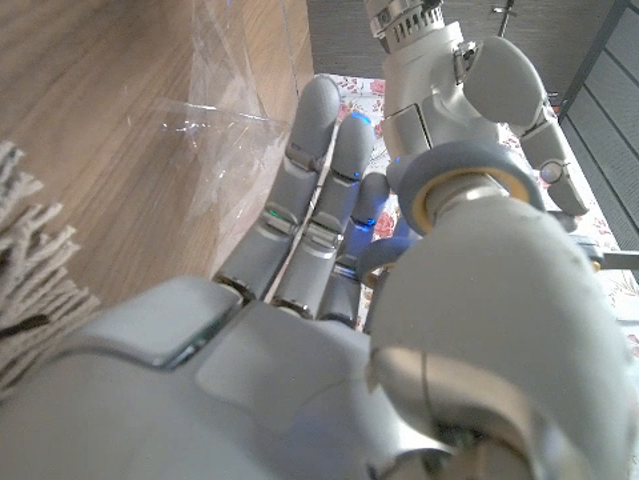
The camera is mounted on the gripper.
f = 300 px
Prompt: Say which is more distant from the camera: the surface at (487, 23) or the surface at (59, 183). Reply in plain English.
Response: I'd go with the surface at (487, 23).

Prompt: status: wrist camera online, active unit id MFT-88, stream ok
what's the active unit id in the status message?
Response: MFT-88

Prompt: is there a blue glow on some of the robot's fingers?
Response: yes, there is

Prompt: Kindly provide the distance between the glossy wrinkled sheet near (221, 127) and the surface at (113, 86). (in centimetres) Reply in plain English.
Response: It's about 11.5 centimeters.

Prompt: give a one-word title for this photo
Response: robotics

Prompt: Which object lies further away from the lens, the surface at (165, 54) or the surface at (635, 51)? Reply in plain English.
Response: The surface at (635, 51) sits farther back.

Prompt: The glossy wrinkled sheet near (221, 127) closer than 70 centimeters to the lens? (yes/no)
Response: Yes

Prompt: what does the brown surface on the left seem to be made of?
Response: wood, or something wood-look

